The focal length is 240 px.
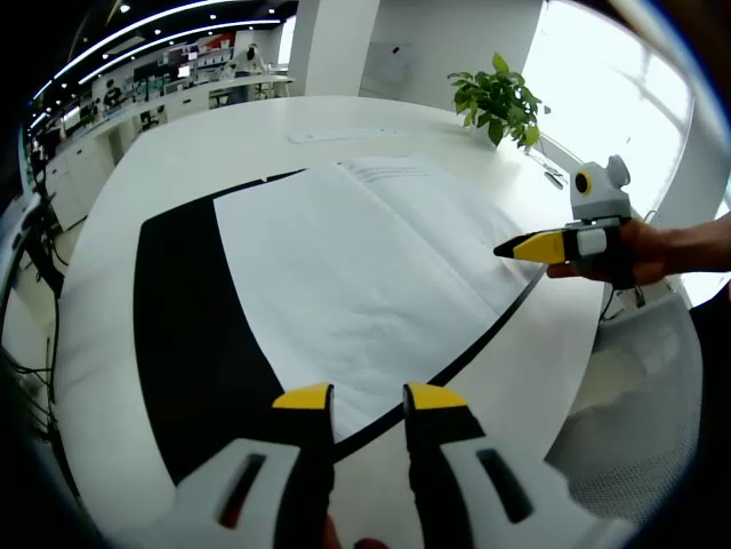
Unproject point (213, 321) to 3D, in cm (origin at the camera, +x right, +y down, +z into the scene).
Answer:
(-12.0, 3.7, 15.6)

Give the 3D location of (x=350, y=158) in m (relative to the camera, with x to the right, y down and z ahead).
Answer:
(-0.031, -0.196, 0.375)

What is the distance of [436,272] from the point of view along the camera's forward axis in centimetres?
22.2

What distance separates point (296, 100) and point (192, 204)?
0.746 metres

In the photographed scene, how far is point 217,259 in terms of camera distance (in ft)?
0.638

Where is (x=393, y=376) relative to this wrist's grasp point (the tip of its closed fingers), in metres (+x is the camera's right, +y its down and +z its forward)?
(0.014, 0.012, 0.041)

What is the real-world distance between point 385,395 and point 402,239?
0.505ft

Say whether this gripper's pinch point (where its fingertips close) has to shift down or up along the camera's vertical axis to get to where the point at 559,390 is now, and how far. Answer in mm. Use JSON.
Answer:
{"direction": "down", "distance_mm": 58}

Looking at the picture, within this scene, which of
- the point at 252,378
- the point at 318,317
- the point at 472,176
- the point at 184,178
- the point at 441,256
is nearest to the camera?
the point at 252,378

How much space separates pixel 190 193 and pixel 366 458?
1.180 ft

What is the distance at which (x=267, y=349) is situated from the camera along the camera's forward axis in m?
0.153

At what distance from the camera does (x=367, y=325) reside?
0.178 m

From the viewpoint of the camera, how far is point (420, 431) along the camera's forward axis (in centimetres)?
6.6

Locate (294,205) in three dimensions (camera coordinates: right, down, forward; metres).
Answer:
(-0.084, -0.079, 0.258)

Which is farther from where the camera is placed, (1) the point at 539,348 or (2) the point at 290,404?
(1) the point at 539,348

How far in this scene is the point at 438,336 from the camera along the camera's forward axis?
7.08 inches

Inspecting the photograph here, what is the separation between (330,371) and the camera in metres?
0.152

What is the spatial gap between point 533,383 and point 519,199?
0.413 metres

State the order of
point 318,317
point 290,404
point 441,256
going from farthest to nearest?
point 441,256 > point 318,317 > point 290,404

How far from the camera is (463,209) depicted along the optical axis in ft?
1.021

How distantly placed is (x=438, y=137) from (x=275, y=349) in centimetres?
69.4

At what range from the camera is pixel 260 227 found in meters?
0.229

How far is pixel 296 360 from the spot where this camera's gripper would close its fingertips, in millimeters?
64

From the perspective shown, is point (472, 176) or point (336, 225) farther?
point (472, 176)

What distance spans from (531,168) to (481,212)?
71.0cm

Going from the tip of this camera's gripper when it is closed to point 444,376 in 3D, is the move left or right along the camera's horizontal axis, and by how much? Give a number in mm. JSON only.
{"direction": "right", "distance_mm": 55}

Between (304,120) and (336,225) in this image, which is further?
(304,120)
